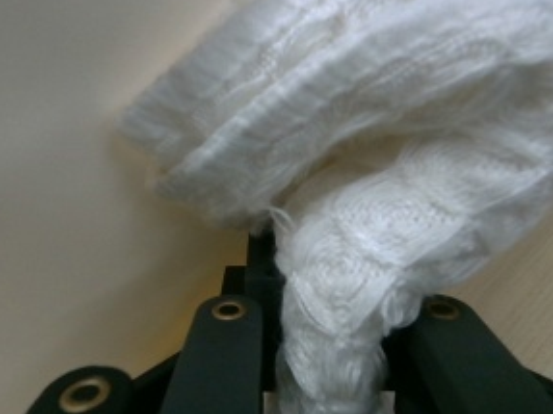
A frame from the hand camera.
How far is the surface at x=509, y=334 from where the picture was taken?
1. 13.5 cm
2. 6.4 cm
1
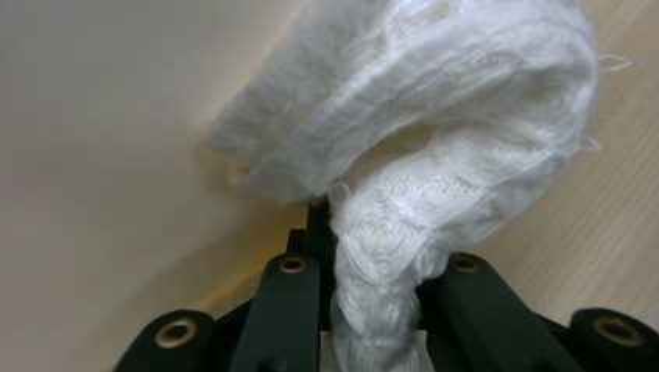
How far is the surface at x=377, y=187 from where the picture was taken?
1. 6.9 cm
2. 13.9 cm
1
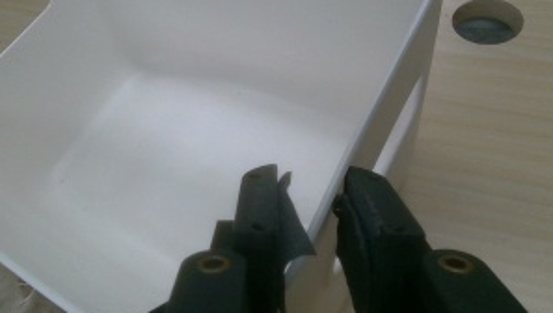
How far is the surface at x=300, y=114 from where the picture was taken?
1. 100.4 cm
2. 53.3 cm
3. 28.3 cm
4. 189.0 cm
3
